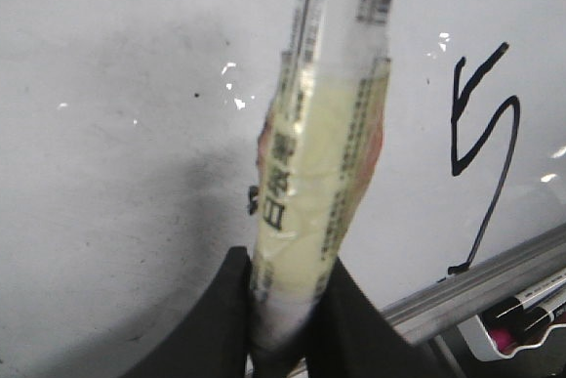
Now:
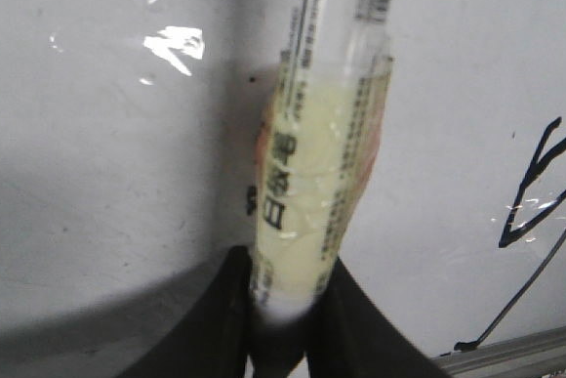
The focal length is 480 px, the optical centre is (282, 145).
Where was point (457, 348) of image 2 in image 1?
[450, 272]
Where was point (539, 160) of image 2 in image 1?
[459, 96]
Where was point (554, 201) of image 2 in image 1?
[488, 126]
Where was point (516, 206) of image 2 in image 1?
[455, 138]
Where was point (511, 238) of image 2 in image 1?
[462, 166]
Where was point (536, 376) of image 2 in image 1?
[532, 282]
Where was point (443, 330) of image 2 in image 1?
[430, 259]
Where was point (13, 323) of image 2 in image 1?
[69, 328]
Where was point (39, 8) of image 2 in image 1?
[25, 84]
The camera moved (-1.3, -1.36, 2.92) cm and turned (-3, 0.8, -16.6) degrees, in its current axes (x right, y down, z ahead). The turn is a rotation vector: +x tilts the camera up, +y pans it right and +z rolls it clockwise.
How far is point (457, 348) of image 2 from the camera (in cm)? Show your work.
Match in image 1: (450, 272)
Lens distortion: small
With the camera's turn undone = (450, 272) rotated by (3, -0.8, 16.6) degrees = (401, 286)
Disparity in y = 286 − 348 = -62 px
Pixels from centre = 286 − 145 = 141 px
Depth = (focal length × move down − pixels from centre × move ahead) ÷ disparity = (480 × (-1.36) − 141 × 2.92) ÷ (-62) = (-652.8 − 411.72) ÷ (-62) = -1064.52 ÷ (-62) = 17.2 cm
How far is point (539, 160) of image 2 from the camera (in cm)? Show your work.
Match in image 1: (459, 96)
Lens distortion: small
With the camera's turn undone = (459, 96) rotated by (3, -0.8, 16.6) degrees = (462, 123)
Disparity in x = 462 − 539 = -77 px
Pixels from centre = 462 − 282 = 180 px
Depth = (focal length × move right − pixels from centre × move ahead) ÷ disparity = (480 × (-1.3) − 180 × 2.92) ÷ (-77) = (-624 − 525.6) ÷ (-77) = -1149.6 ÷ (-77) = 14.9 cm
